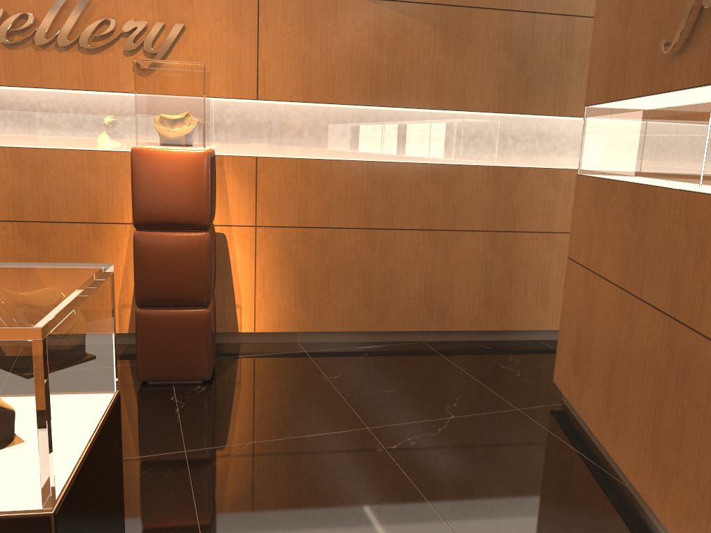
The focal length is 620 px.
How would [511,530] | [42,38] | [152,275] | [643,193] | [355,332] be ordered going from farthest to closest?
[355,332]
[42,38]
[152,275]
[643,193]
[511,530]

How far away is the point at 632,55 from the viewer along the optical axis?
3.03 m

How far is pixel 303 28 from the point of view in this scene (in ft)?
14.4

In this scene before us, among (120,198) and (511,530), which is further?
(120,198)

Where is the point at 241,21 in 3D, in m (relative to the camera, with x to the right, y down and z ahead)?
(-0.80, -1.72, 4.31)

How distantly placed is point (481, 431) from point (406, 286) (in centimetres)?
163

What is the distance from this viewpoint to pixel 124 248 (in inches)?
177

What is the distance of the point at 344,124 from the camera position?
457 cm

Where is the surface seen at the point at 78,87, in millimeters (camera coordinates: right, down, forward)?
(-1901, -1228, 4230)

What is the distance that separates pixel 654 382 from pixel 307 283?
272cm

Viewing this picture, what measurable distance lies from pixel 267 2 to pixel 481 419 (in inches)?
124

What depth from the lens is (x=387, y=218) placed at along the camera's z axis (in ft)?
15.6

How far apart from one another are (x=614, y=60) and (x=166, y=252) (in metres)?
2.76

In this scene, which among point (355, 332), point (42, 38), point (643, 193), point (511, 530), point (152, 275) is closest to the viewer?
point (511, 530)

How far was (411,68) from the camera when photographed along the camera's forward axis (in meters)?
4.56

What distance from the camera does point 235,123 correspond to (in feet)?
14.6

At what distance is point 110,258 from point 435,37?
2881 mm

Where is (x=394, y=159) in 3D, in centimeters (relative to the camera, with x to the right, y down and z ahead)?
(29, -81, 469)

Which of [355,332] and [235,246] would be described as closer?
[235,246]

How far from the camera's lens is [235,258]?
4.64m

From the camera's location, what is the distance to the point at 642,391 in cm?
275

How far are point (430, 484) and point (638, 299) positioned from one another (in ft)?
4.27

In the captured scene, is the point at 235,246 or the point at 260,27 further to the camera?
the point at 235,246
